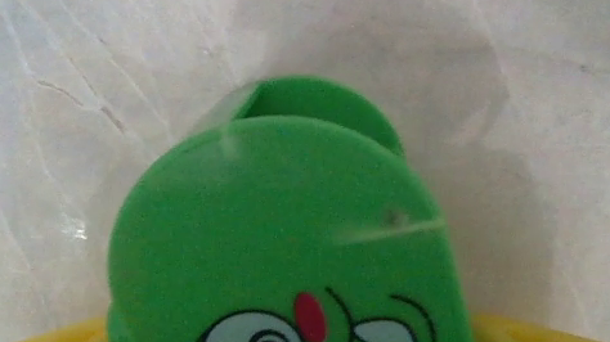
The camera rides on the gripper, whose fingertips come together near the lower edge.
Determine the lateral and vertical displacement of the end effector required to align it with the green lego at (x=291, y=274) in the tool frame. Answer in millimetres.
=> Left 1 mm, then up 29 mm
